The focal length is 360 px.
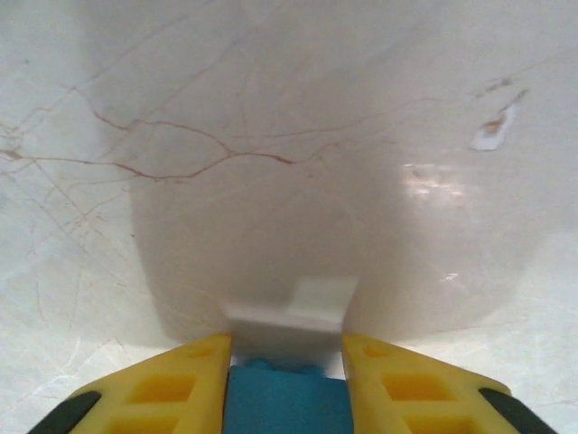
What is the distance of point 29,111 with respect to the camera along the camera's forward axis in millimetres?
61

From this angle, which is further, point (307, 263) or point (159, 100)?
point (307, 263)

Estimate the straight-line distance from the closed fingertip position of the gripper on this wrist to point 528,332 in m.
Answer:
0.065

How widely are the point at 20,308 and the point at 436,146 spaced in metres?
0.103

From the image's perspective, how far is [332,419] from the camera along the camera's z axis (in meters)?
0.081

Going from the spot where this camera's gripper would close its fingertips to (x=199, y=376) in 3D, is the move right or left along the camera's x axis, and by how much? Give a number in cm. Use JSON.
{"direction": "left", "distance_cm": 1.7}

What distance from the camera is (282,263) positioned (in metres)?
0.080

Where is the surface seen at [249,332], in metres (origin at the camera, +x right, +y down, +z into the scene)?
(-0.009, 0.030, 0.093)

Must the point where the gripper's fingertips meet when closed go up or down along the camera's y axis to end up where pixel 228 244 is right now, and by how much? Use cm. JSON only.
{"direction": "up", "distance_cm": 2.9}

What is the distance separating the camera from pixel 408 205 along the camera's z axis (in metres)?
0.072

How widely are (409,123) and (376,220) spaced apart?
0.021 metres

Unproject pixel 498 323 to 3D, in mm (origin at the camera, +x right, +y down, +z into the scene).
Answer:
(56, 28, 92)

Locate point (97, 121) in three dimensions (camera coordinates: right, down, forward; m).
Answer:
(-0.033, -0.017, 0.062)

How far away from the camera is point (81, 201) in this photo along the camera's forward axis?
2.80 inches

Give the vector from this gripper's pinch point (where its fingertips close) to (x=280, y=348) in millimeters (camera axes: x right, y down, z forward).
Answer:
(-2, 0, 4)

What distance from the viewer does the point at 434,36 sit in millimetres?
55

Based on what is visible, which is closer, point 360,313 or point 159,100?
point 159,100

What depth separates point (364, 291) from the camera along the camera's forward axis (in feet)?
0.281

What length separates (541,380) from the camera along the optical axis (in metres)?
0.107

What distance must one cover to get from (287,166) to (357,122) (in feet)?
0.049

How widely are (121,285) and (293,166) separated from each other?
0.166 ft

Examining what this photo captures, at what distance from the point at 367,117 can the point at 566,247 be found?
0.057 metres

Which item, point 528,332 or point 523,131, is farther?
point 528,332

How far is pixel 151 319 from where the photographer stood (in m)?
0.090

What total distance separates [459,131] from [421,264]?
0.031 meters
